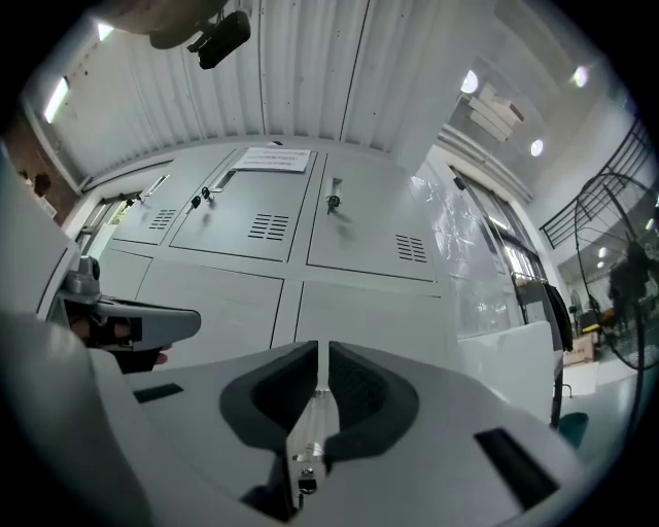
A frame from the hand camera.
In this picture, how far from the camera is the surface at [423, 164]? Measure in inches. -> Around 64.8 in
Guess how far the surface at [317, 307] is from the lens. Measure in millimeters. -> Around 225 mm
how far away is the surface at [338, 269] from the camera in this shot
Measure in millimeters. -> Around 259 mm
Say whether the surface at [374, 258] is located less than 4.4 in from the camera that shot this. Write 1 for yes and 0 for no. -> 0
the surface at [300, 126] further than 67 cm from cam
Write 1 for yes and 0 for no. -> 1
